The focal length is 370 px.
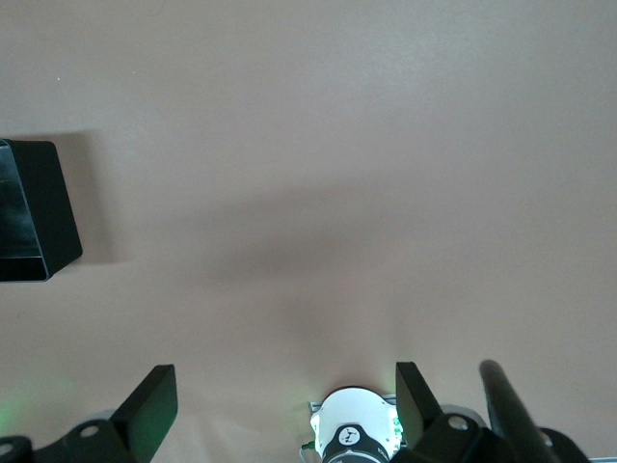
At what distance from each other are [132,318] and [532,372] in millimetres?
790

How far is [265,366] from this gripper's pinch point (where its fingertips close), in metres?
0.637

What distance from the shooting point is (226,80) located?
0.595 m

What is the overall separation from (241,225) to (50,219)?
0.322 meters

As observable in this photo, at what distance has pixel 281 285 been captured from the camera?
0.698 metres

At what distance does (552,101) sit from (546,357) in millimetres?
451

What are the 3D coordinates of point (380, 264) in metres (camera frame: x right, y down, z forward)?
(0.123, 0.056, 0.663)

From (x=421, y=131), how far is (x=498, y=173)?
14.1 cm

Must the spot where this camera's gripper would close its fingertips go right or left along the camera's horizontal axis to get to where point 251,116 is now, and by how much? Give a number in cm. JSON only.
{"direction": "left", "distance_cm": 8.7}

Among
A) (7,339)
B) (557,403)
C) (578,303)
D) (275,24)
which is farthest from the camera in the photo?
(7,339)

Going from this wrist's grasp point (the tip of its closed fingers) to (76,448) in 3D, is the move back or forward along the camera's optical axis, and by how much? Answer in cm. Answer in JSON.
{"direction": "back", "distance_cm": 6.6}

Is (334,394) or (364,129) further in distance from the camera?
(334,394)

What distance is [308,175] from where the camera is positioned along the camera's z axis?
0.628 m

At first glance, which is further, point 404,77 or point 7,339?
point 7,339

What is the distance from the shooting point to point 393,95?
1.882 ft

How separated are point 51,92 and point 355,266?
60.4 centimetres

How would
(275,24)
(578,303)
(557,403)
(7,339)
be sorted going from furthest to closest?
1. (7,339)
2. (557,403)
3. (578,303)
4. (275,24)

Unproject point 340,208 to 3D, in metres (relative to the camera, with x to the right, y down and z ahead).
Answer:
(0.051, -0.041, 0.640)

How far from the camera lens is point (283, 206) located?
0.650 meters

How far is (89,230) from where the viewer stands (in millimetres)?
707

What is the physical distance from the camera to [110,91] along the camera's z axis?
24.40 inches

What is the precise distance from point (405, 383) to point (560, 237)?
2.008ft

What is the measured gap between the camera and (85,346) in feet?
2.611

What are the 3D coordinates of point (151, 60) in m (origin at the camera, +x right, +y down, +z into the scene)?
(-0.257, -0.279, 0.597)

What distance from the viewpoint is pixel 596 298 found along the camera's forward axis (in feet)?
2.092

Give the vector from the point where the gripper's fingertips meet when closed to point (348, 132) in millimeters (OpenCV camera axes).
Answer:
(71, -221, 435)

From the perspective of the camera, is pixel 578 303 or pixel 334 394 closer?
pixel 578 303
